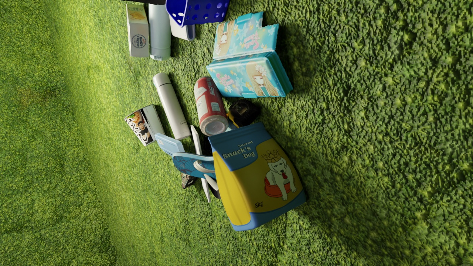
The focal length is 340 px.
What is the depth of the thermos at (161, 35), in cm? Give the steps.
Edge pixels: (159, 5), (161, 60)
Physical size across the view: about 16.4 cm
Apparent size = sqrt((161 - 159)^2 + (60 - 5)^2) = 55 px
Depth = focal length * physical size / apparent size = 340 * 16.4 / 55 = 101.4 cm
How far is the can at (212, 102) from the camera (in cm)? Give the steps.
Edge pixels: (203, 76), (215, 134)
Physical size across the view: about 14.7 cm
Apparent size = sqrt((215 - 203)^2 + (134 - 76)^2) = 59 px
Depth = focal length * physical size / apparent size = 340 * 14.7 / 59 = 84.7 cm
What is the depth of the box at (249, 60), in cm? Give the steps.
Edge pixels: (206, 69), (284, 69)
Physical size across the view: about 16.9 cm
Apparent size = 284 - 206 = 78 px
Depth = focal length * physical size / apparent size = 340 * 16.9 / 78 = 73.7 cm
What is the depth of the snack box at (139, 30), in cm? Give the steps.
Edge pixels: (136, 4), (140, 57)
Physical size across the view: about 16.7 cm
Apparent size = sqrt((140 - 136)^2 + (57 - 4)^2) = 53 px
Depth = focal length * physical size / apparent size = 340 * 16.7 / 53 = 107.1 cm
